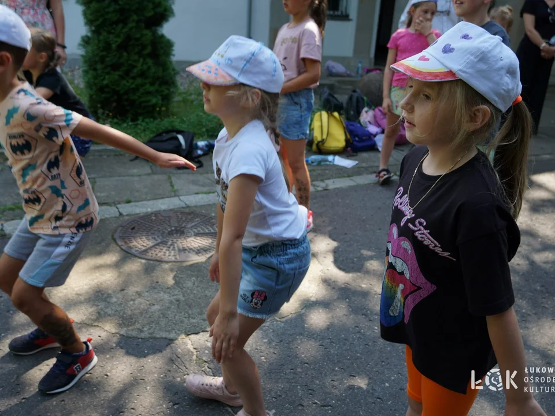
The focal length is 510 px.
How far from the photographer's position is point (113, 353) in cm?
276

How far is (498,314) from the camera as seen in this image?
1.41 metres

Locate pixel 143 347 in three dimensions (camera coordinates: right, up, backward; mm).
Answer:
(-731, -759, -2811)

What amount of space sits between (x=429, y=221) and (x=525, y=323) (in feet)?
6.79

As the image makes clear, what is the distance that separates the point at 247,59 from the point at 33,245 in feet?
4.61

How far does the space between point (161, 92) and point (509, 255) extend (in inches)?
242

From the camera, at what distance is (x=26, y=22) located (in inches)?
187

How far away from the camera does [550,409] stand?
2499 millimetres

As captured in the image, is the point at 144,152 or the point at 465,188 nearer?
the point at 465,188

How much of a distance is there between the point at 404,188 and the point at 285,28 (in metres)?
2.78

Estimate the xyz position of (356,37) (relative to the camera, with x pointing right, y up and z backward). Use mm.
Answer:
(1855, 3970, -11972)

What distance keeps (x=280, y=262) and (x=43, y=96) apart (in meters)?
2.29

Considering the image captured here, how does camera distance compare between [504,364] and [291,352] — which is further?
[291,352]

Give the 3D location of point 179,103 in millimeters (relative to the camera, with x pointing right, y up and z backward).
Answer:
(-1513, 1621, -7974)

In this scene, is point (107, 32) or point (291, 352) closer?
point (291, 352)

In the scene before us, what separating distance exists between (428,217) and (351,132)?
17.2 ft

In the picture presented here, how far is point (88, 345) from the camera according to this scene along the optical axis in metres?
2.65

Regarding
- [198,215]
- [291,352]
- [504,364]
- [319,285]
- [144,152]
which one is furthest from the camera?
[198,215]

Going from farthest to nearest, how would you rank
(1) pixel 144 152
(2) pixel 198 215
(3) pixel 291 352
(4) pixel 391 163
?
(4) pixel 391 163, (2) pixel 198 215, (3) pixel 291 352, (1) pixel 144 152

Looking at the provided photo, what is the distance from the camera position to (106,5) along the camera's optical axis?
21.1 ft

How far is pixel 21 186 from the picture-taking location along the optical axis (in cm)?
237

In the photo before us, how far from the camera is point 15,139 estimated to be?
229cm

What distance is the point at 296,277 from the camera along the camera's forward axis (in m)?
2.07
